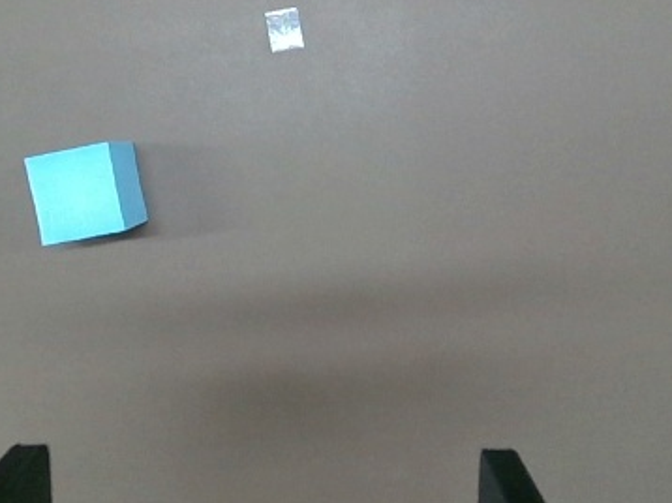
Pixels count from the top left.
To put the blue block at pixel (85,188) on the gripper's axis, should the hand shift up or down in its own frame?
up
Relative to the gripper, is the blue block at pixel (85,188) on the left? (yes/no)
yes
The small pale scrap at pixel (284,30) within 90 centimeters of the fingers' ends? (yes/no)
yes
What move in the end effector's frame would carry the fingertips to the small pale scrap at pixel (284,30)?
left 1.2 centimeters, up 14.6 centimeters, forward 39.4 centimeters
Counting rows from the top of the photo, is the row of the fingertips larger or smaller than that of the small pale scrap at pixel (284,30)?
larger
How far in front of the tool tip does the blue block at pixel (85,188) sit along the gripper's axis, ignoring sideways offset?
33.9 centimeters
